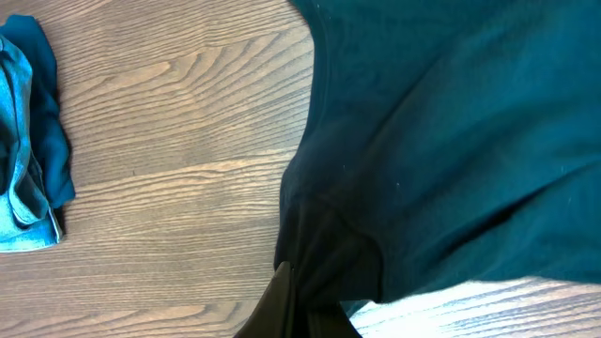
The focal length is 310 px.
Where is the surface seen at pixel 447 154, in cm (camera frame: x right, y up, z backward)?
(12.7, 1.3, -26.6)

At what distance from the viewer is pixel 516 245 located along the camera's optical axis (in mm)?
267

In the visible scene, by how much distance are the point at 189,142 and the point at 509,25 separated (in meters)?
0.33

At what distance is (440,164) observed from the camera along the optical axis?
0.876 feet

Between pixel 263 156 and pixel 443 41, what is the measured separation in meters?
0.21

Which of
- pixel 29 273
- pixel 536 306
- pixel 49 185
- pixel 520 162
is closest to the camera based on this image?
pixel 520 162

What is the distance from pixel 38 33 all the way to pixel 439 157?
46.9 cm

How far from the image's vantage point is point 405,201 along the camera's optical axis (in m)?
0.27

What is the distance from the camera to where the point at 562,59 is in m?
0.26

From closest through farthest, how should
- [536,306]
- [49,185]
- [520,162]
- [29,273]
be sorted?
1. [520,162]
2. [536,306]
3. [49,185]
4. [29,273]

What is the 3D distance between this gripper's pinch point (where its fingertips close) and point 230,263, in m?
0.27

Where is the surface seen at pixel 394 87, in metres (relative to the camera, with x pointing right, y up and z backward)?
(0.088, 0.078, -0.289)

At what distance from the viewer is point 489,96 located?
0.26 meters

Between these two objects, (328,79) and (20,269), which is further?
(20,269)

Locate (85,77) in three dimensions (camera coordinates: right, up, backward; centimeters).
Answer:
(-26.0, 11.1, -36.4)

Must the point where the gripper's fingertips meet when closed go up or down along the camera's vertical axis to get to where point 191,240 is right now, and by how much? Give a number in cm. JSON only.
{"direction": "down", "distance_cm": 4.8}

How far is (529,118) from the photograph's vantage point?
259mm

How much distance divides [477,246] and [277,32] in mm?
283

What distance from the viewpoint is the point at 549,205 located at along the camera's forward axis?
25.8 cm

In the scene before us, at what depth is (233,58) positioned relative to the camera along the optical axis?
0.33m

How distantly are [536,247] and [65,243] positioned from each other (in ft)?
1.72

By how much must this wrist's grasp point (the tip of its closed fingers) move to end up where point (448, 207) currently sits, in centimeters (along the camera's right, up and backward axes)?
(12.8, 0.1, -16.8)

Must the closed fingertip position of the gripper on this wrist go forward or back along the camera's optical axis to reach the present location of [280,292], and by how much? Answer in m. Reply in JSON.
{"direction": "back", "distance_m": 0.024}

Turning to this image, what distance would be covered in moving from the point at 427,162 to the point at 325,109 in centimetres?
10.9

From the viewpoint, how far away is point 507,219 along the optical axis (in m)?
0.26

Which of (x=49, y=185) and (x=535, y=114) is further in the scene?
(x=49, y=185)

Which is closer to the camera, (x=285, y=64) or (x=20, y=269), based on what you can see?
(x=285, y=64)
